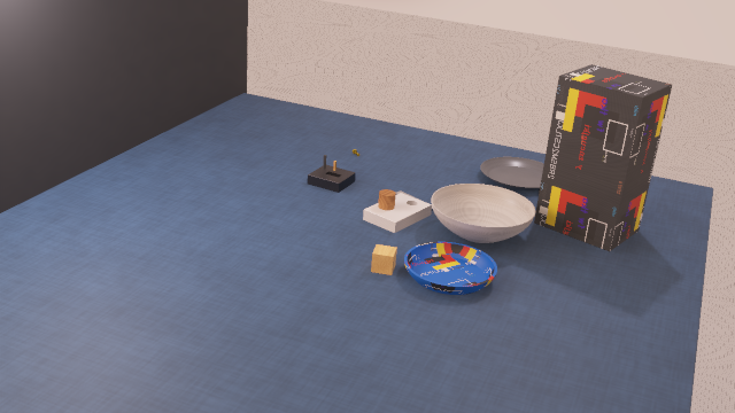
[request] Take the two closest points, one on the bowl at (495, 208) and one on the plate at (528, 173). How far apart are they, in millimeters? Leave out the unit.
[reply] 109
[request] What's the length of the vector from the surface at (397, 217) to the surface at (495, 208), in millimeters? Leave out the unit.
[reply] 164
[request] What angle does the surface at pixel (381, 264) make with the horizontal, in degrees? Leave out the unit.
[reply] 90
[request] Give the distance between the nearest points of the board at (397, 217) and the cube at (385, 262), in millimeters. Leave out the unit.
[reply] 102
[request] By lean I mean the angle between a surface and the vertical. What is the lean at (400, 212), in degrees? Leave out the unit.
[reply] 86
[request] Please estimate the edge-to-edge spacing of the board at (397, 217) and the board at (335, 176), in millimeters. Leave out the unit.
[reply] 93
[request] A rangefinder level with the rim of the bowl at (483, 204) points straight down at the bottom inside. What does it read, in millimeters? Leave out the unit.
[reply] 48
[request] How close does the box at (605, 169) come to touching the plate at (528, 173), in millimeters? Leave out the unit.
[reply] 46
